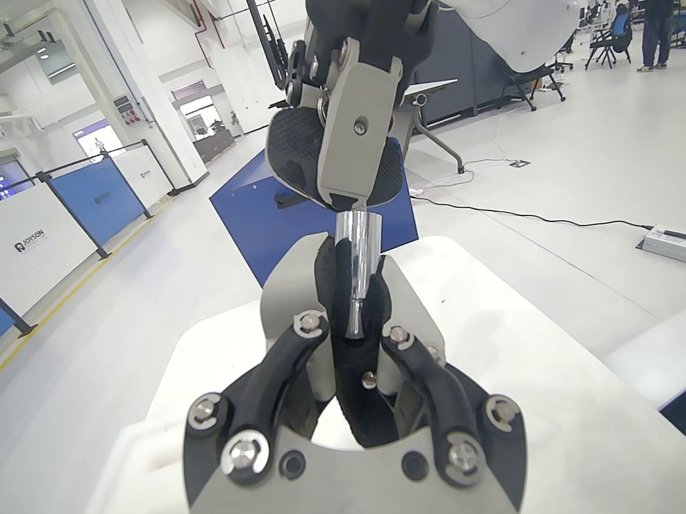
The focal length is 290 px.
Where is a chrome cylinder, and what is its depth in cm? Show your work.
Position in the image: (359, 228)
Endpoints: (358, 210), (358, 338)
Size in pixels = 338 - 210 = 128 px
Physical size ≈ 5.0 cm
Depth = focal length · physical size / size in pixels = 290 · 5.0 / 128 = 11.3 cm
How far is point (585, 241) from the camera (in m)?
1.363
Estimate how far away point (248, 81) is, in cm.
617.7
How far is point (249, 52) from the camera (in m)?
5.901
